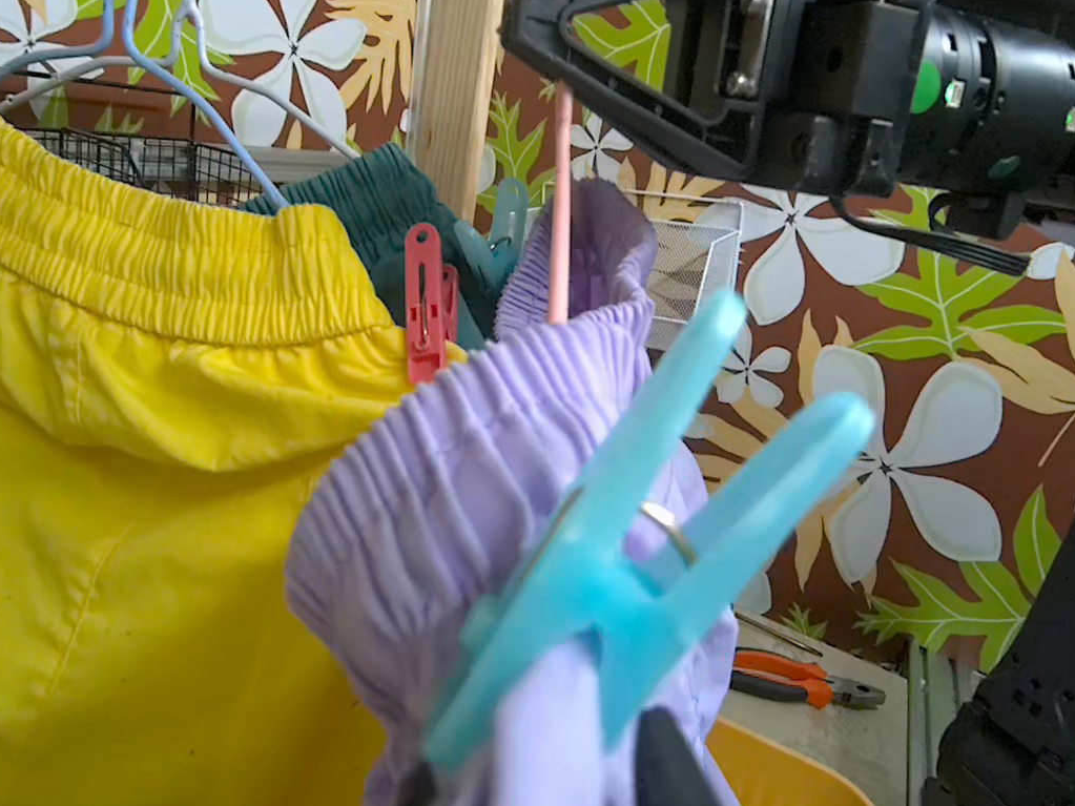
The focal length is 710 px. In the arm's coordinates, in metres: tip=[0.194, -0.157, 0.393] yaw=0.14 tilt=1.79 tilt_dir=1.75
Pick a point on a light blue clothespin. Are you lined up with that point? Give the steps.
Light blue clothespin: pixel (597, 589)
Spot straight below the gripper: (562, 743)
Error right in the picture ~ 0.000 m
Error up in the picture ~ -0.004 m
Picture right, in the arm's axes = (cos(yaw), sin(yaw)) = (cos(0.14), sin(0.14)) = (0.990, 0.140)
Picture up, in the arm's axes = (-sin(yaw), cos(yaw)) = (-0.140, 0.990)
Move = error right * picture right + error up * picture up = 0.000 * (0.990, 0.140) + (-0.004) * (-0.140, 0.990) = (0.001, -0.004) m
New position = tip + move = (0.194, -0.157) + (0.001, -0.004) = (0.195, -0.161) m
Length of the move = sqrt(0.001**2 + (-0.004)**2) = 0.004 m
Lined up (within 0.02 m)? 0.004 < 0.02, so yes
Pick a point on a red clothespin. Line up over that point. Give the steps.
Red clothespin: pixel (429, 277)
Spot straight below the gripper: (562, 743)
Error right in the picture ~ -0.050 m
Error up in the picture ~ 0.163 m
Picture right, in the arm's axes = (cos(yaw), sin(yaw)) = (cos(0.14), sin(0.14)) = (0.990, 0.140)
Picture up, in the arm's axes = (-sin(yaw), cos(yaw)) = (-0.140, 0.990)
Move = error right * picture right + error up * picture up = -0.050 * (0.990, 0.140) + 0.163 * (-0.140, 0.990) = (-0.072, 0.154) m
New position = tip + move = (0.194, -0.157) + (-0.072, 0.154) = (0.122, -0.003) m
Length of the move = sqrt((-0.072)**2 + 0.154**2) = 0.170 m
Lined up to begin with (within 0.02 m)? 0.170 >= 0.02, so no
